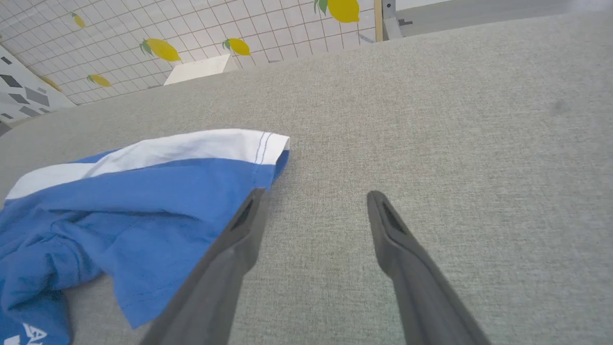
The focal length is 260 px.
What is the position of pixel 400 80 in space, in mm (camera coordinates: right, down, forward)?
(85, -83, 231)

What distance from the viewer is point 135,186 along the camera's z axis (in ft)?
0.597

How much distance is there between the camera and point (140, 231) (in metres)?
0.173

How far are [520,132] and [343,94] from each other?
0.138 metres

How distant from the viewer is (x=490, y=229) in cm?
14.0

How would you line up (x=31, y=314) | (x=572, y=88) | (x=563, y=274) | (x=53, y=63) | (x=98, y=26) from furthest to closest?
1. (x=53, y=63)
2. (x=98, y=26)
3. (x=572, y=88)
4. (x=31, y=314)
5. (x=563, y=274)

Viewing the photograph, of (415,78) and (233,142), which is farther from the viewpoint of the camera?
(415,78)

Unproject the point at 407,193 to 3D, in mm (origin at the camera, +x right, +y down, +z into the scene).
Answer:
(64, 14, 164)

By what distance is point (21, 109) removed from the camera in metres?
1.103

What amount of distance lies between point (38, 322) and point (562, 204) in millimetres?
327

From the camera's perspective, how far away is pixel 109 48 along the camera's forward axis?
2.713 ft

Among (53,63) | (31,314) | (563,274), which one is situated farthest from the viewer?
(53,63)

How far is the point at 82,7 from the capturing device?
719mm

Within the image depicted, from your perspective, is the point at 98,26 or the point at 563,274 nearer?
the point at 563,274

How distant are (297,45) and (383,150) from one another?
694mm

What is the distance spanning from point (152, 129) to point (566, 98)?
373mm

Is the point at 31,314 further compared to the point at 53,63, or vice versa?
the point at 53,63

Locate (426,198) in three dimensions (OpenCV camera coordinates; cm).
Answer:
(7.4, 1.6, 15.9)

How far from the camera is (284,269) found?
15.7 cm

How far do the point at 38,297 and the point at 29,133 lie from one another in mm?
366

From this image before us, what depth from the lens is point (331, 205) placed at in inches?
6.78

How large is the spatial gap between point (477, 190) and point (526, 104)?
0.089 meters

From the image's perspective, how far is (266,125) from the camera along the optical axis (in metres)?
0.237
